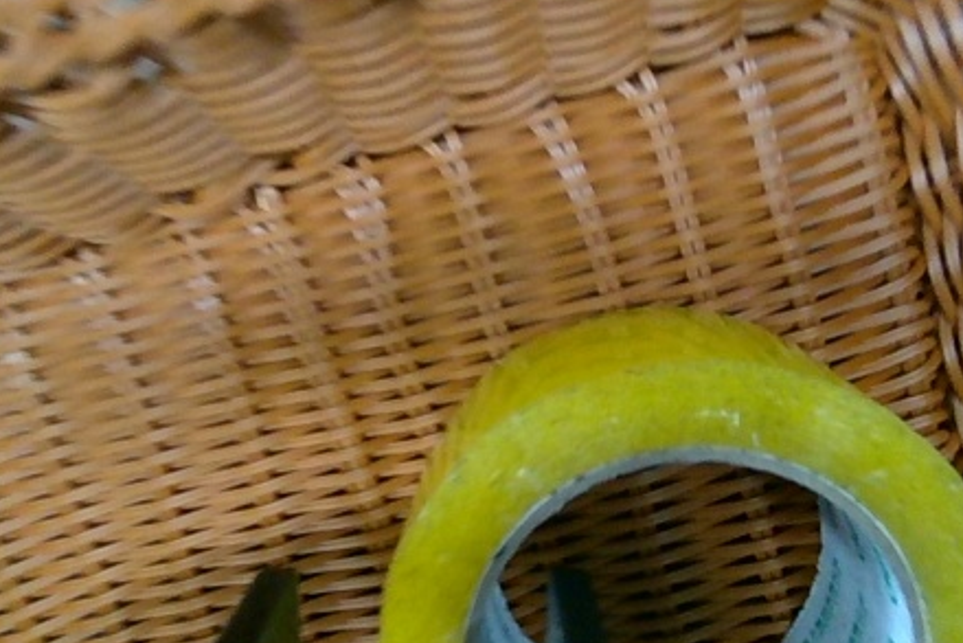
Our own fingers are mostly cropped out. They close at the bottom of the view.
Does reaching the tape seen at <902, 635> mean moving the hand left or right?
Right.
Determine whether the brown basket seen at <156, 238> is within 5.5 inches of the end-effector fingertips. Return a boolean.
True
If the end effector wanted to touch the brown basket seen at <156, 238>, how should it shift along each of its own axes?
Left 2.4 inches, then up 2.8 inches, then forward 1.2 inches.
